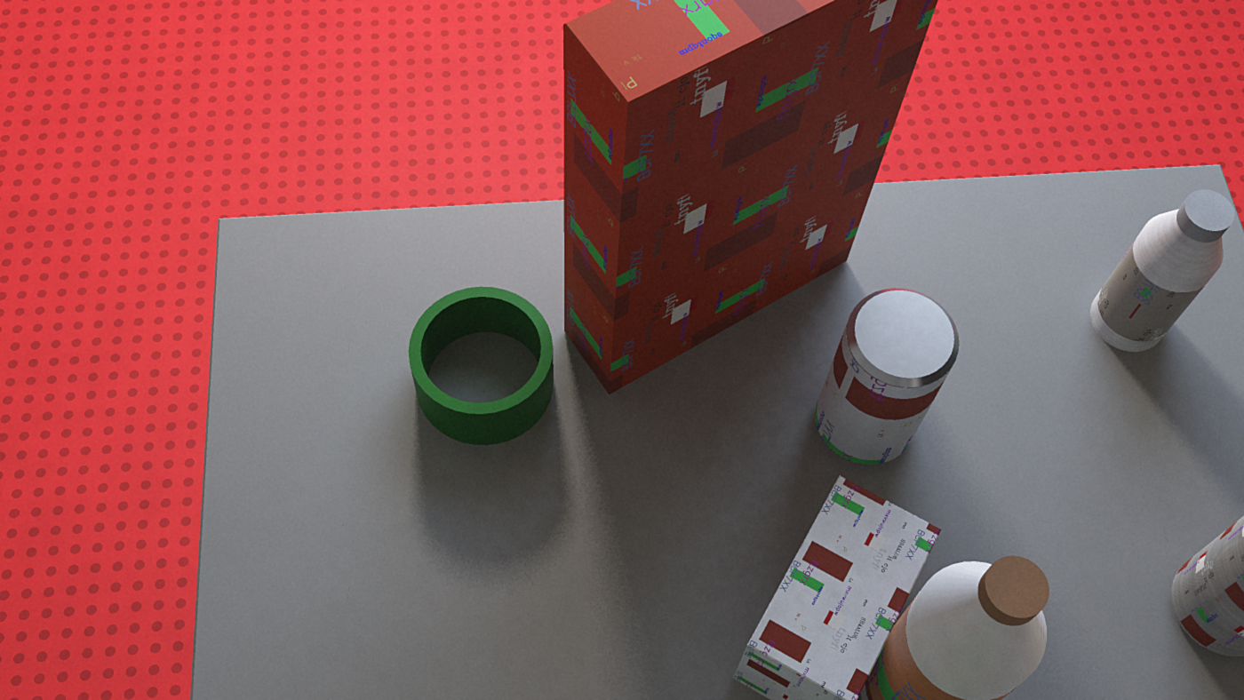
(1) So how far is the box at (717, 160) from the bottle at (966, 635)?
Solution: 273 mm
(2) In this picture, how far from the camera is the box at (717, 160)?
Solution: 720 mm
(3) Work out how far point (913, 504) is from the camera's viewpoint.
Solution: 870 mm
